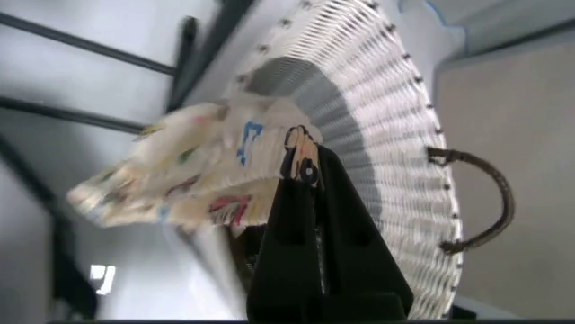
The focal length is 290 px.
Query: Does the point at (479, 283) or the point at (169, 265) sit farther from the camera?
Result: point at (479, 283)
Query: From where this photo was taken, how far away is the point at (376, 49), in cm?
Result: 40.4
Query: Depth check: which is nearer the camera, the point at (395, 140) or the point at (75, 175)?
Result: point at (395, 140)
